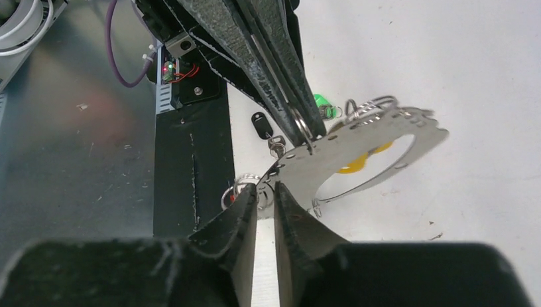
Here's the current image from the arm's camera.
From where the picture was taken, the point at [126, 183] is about 43.8 centimetres away.
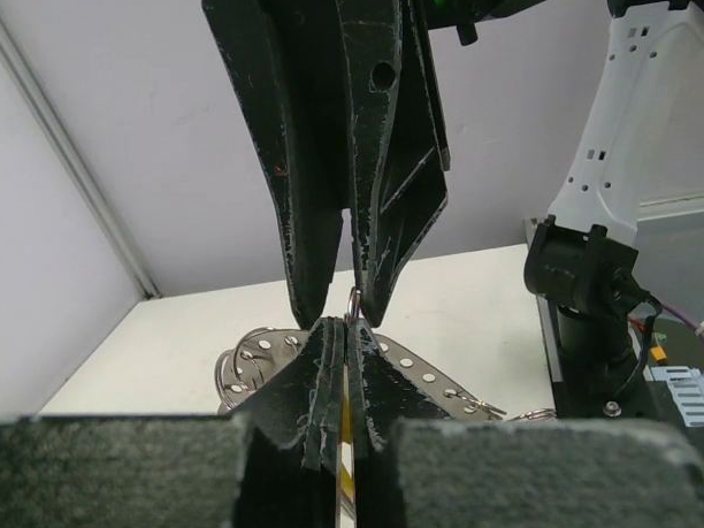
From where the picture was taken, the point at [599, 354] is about 46.6 centimetres away.
